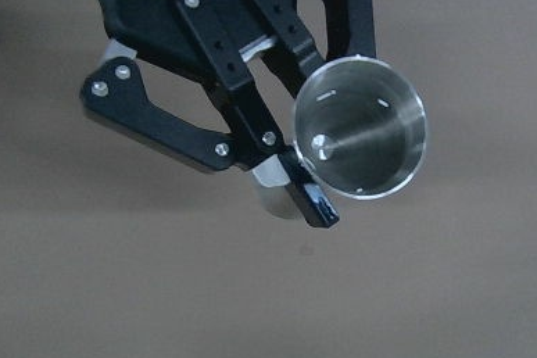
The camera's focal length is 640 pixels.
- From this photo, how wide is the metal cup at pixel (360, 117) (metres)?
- around 0.046 m
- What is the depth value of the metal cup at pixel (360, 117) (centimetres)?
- around 24.0 cm
